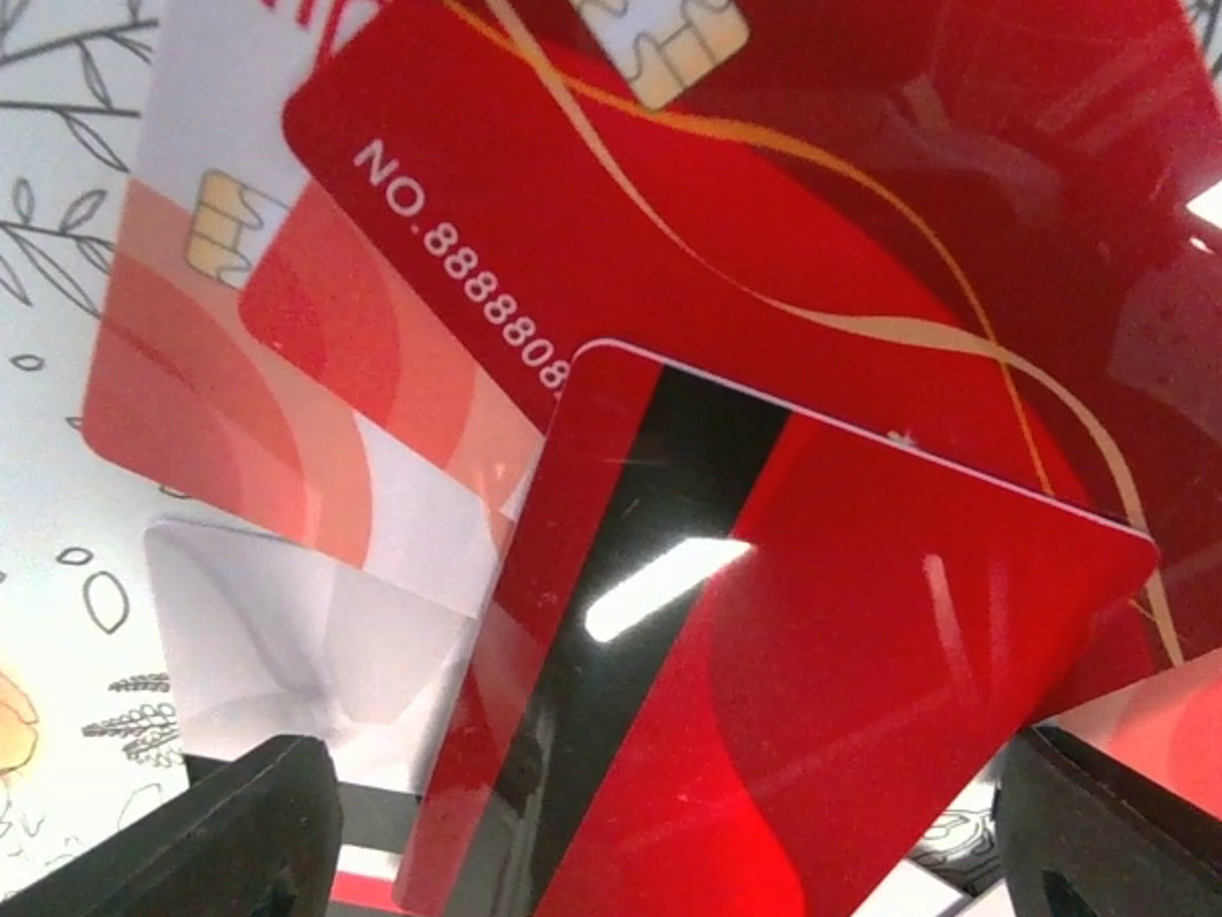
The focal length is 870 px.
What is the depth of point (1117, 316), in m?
0.067
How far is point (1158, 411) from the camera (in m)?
0.071
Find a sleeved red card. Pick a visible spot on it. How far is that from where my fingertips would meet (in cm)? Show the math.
Where the fingertips would meet: pixel (676, 782), depth ≈ 9.5 cm
Sleeved red card: pixel (796, 608), depth ≈ 8.3 cm
Forward = object depth - fingertip depth = 8.3 - 9.5 = -1.2 cm
Right of the fingertips ≈ 1.1 cm
Down from the fingertips ≈ -2.1 cm
Total distance = sqrt(forward^2 + right^2 + down^2) = sqrt((-1.2)^2 + 1.1^2 + (-2.1)^2) = 2.7 cm
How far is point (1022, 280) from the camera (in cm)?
6.6
